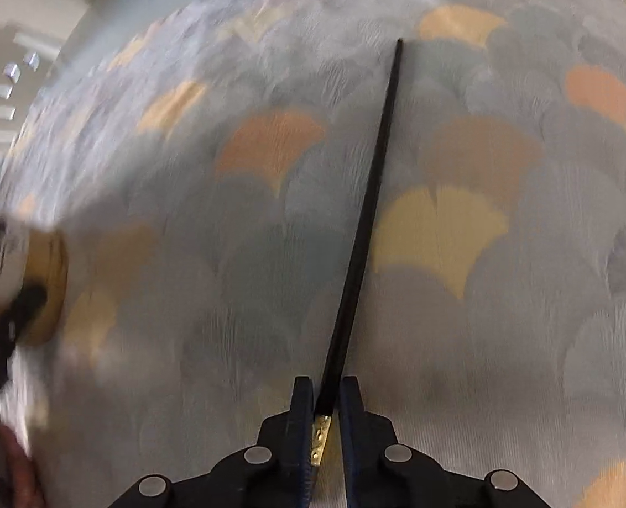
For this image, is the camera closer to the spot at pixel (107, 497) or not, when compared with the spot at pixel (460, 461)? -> no
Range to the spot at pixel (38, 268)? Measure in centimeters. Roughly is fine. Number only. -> 17
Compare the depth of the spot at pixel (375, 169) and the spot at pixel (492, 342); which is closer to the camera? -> spot at pixel (492, 342)
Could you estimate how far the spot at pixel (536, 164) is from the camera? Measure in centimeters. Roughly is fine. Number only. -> 13
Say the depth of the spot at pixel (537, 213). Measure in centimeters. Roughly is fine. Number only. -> 13
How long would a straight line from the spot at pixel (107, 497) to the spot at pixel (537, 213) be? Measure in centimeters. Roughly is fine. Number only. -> 28
